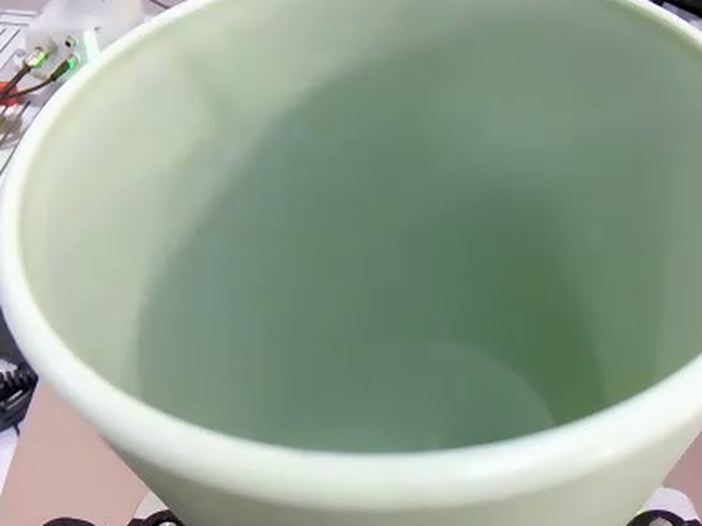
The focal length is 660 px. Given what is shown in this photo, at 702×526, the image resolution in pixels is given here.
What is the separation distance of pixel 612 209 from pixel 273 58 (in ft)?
0.22

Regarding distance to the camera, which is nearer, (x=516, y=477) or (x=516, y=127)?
(x=516, y=477)

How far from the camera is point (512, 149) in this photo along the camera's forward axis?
0.12 m

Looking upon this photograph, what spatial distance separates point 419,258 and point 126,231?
69mm

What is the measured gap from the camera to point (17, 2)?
2335mm

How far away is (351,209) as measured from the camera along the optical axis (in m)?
0.14

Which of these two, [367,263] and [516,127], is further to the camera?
[367,263]

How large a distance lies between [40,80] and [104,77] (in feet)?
2.91

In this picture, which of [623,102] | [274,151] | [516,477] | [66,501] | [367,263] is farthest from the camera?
[66,501]

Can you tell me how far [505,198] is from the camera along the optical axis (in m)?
0.13

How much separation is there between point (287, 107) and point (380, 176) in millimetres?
26

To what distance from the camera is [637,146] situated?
10.2 cm

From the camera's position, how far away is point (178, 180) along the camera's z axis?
0.11 meters

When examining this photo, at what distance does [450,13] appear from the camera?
0.12m

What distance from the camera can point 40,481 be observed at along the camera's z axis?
1.369 ft

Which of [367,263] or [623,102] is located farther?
[367,263]

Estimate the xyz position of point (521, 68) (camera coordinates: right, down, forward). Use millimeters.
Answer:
(31, -36, 115)

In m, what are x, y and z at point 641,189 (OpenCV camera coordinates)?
(0.049, -0.012, 0.104)

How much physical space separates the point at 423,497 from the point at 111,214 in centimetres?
7.0

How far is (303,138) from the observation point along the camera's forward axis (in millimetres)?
127

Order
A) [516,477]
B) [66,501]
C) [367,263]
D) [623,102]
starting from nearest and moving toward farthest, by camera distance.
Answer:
[516,477], [623,102], [367,263], [66,501]

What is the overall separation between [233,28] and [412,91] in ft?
0.12

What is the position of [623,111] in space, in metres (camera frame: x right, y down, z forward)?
(0.046, -0.026, 0.103)
